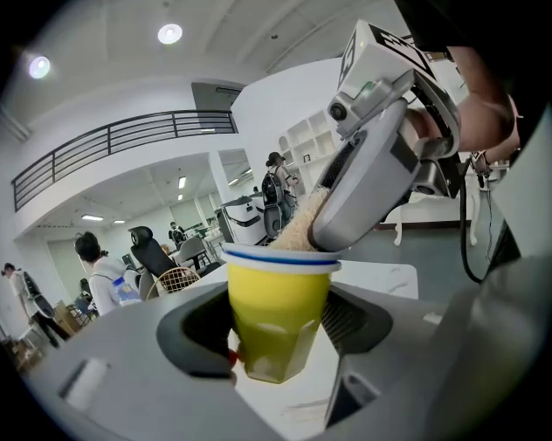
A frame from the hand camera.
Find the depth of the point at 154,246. 38.4 inches.
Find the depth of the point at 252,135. 108.5 inches.
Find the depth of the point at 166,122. 80.3 inches.
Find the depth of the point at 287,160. 86.9 inches.
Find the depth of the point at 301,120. 65.8 inches.
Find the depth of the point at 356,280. 10.9 inches.
